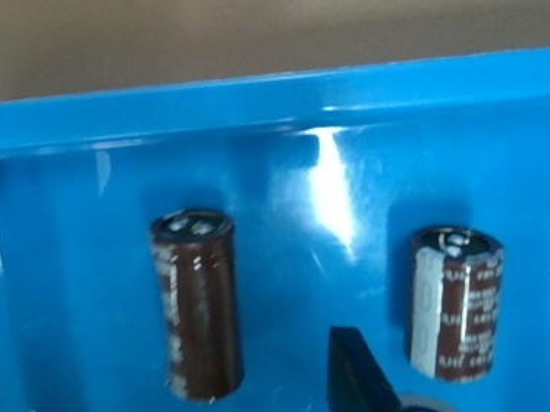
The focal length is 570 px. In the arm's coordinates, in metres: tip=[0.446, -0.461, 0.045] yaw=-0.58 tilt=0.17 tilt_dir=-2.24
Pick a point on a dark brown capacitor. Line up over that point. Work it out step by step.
Dark brown capacitor: pixel (194, 247)
Spot straight below the gripper: (166, 311)
Error right in the image ~ 0.011 m
Error up in the image ~ 0.024 m
Image right, in the arm's axes = (cos(yaw), sin(yaw)) = (cos(-0.58), sin(-0.58)) = (0.836, -0.548)
Image up, in the arm's axes = (-sin(yaw), cos(yaw)) = (0.548, 0.836)
Move = error right * image right + error up * image up = 0.011 * (0.836, -0.548) + 0.024 * (0.548, 0.836) = (0.022, 0.014) m
New position = tip + move = (0.446, -0.461) + (0.022, 0.014) = (0.468, -0.447) m
Length of the move = sqrt(0.022**2 + 0.014**2) = 0.026 m
Lined up already (within 0.02 m)? 0.026 >= 0.02, so no
